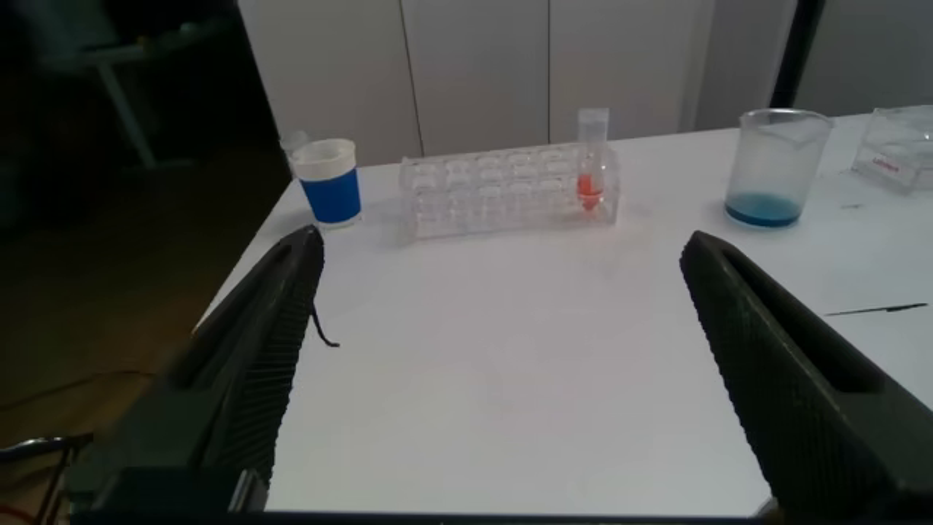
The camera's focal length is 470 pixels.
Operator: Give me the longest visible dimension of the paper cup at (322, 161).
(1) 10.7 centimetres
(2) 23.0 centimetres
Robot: (1) 10.7 centimetres
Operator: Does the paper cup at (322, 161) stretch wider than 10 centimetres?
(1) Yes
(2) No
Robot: (2) No
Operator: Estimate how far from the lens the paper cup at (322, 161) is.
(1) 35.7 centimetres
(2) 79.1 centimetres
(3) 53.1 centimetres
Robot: (3) 53.1 centimetres
